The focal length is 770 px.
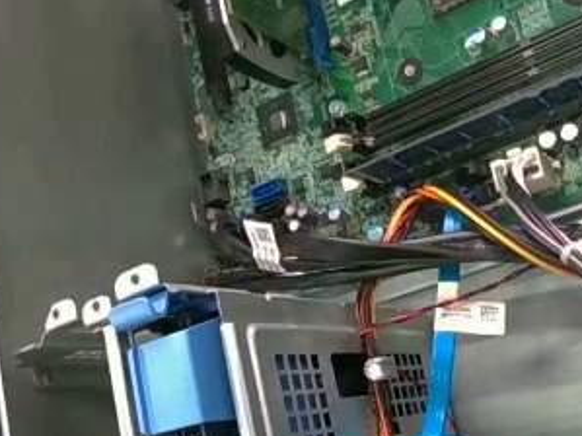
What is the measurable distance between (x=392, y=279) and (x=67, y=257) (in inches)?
4.86

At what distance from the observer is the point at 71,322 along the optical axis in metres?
0.242

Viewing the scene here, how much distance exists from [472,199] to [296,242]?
70 millimetres

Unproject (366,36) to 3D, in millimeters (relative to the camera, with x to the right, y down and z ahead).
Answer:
(35, -82, 365)

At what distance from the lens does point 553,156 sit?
0.993ft

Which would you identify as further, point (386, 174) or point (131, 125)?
point (131, 125)

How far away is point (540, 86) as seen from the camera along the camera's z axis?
0.310 metres

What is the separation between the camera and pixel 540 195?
0.304 metres

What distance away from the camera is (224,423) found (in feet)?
0.706

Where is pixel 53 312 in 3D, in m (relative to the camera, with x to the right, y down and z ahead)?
(-0.075, 0.030, 0.246)

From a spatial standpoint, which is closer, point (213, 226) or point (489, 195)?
point (489, 195)

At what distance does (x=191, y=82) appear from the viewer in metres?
0.424

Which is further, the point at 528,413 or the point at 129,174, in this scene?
the point at 129,174

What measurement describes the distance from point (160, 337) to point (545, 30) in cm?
19.6

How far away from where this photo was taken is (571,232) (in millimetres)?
247

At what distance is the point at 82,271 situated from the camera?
303 mm

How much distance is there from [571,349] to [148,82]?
236mm

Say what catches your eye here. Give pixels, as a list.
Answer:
- cables (473, 316)
